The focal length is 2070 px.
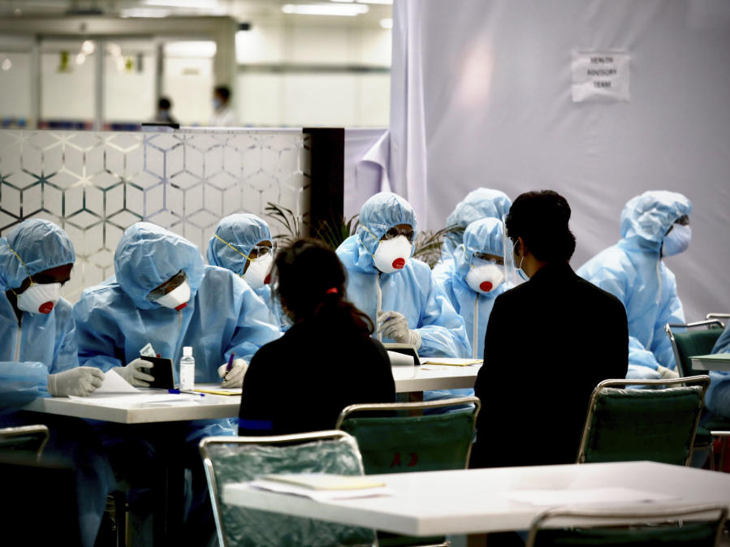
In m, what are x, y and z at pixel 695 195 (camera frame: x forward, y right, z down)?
(15.01, 2.40, -0.57)

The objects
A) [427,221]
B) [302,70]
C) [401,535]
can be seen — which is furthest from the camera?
[427,221]

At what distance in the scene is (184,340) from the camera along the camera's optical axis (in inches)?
326

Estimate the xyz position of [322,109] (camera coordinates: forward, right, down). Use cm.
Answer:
(470, -10, -37)

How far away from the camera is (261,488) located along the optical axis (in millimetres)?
4000

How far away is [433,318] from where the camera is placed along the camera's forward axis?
10149 mm

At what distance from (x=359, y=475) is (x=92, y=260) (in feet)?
20.1

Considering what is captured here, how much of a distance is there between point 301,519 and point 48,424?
2592 mm

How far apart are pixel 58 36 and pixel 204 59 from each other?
359 mm

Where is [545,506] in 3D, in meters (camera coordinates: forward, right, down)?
(3.91, 0.34, 0.44)

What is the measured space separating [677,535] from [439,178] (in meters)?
10.9

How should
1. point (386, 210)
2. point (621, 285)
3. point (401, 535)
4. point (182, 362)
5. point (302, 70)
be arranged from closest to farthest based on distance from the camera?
point (302, 70)
point (401, 535)
point (182, 362)
point (386, 210)
point (621, 285)

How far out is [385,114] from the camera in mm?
14656

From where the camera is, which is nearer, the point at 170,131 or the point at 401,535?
the point at 401,535

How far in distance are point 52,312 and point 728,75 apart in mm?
8274

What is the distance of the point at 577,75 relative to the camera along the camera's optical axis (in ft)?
48.5

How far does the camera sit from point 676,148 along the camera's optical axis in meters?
15.0

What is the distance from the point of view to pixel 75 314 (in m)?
7.92

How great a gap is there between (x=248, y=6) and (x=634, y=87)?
12.0 m

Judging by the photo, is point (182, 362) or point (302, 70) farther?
point (182, 362)

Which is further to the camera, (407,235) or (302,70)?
(407,235)

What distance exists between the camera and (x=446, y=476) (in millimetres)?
4524

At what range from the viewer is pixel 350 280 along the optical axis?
10.0 meters
